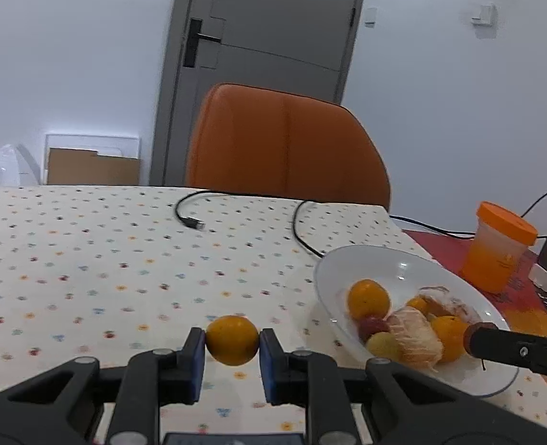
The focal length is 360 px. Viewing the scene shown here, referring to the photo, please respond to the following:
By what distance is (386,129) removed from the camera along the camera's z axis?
55.60 inches

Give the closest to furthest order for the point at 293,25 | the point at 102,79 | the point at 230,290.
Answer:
the point at 230,290 → the point at 102,79 → the point at 293,25

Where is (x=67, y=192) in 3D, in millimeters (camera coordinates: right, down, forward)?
(-268, -45, 414)

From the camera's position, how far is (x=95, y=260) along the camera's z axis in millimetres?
295

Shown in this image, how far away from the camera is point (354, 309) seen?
28.7 centimetres

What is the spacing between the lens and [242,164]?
63.1 centimetres

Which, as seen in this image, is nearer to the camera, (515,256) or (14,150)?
(515,256)

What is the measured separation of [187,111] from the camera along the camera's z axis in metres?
1.55

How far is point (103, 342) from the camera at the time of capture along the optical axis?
21.5 centimetres

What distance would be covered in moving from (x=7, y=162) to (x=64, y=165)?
278 millimetres

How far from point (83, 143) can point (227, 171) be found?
1193 millimetres

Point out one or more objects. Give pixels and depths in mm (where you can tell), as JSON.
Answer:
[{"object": "black cable", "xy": [192, 224]}, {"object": "orange chair", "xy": [285, 148], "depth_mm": 721}, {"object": "white plate", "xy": [382, 263], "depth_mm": 362}]

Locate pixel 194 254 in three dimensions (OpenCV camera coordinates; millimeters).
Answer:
(-77, 31, 344)

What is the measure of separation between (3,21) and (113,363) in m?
1.74

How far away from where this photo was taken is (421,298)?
31.2cm

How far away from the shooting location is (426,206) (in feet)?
3.87

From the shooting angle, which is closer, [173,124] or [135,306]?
[135,306]

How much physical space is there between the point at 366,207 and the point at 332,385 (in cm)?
53.2
